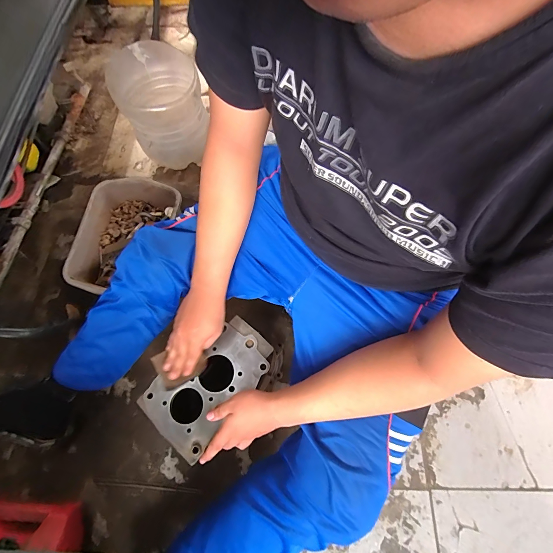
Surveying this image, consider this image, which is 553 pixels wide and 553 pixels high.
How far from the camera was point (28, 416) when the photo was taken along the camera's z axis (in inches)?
26.86

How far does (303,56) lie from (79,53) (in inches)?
57.08

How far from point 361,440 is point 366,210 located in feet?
1.14

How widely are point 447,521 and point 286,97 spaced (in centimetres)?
89.6

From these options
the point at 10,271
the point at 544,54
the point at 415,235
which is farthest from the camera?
the point at 10,271

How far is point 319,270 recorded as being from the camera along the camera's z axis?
19.04 inches

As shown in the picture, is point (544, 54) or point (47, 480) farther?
point (47, 480)

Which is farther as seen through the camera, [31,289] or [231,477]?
[31,289]

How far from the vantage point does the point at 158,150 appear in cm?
91.7

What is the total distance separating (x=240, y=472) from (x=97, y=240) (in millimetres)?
737

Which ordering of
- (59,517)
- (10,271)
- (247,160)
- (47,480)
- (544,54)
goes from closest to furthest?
(544,54) < (247,160) < (59,517) < (47,480) < (10,271)

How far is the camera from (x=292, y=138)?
0.33m

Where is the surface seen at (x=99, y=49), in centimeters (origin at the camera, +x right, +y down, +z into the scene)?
(-75.7, -97.4, 124.6)

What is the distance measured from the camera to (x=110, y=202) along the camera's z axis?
87.3cm

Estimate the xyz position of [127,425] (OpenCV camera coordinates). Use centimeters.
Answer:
(-38.0, 38.1, 74.1)

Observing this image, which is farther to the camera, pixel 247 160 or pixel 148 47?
pixel 148 47

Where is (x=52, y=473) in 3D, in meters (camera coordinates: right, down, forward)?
(-0.544, 0.479, 0.706)

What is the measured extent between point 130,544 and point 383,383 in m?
0.72

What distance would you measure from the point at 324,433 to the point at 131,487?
0.54 m

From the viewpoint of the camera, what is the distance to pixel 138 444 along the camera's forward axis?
722 mm

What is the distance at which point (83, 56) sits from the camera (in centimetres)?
119.0

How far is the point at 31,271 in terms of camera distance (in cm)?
84.9

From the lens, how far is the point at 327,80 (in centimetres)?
23.5
